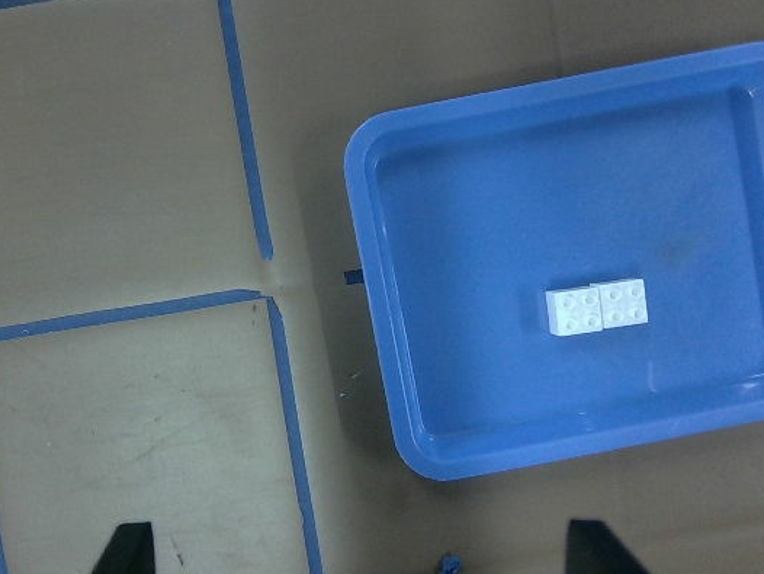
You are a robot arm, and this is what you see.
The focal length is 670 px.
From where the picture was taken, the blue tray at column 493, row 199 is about 19.9 in away.
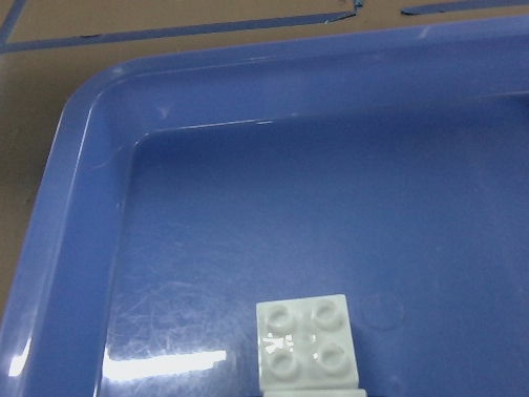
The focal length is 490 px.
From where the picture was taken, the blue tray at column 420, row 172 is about 8.9 in away.
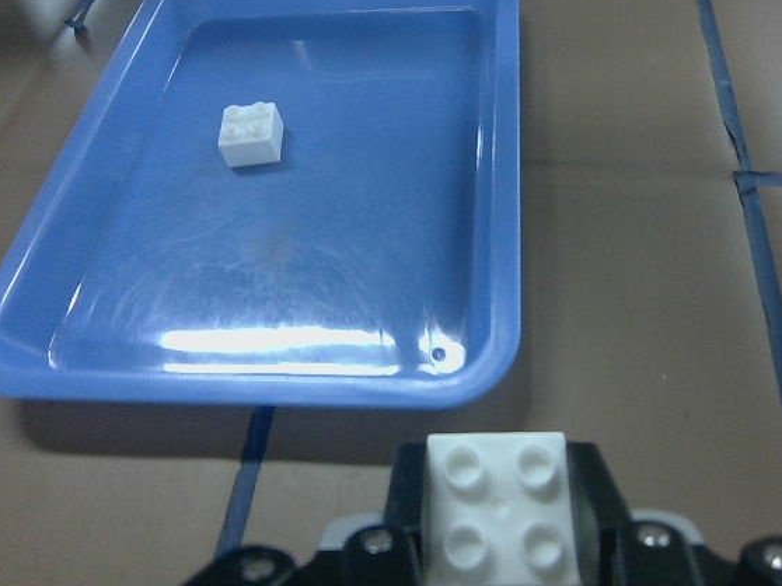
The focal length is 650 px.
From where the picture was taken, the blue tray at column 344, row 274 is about 13.7 in away.
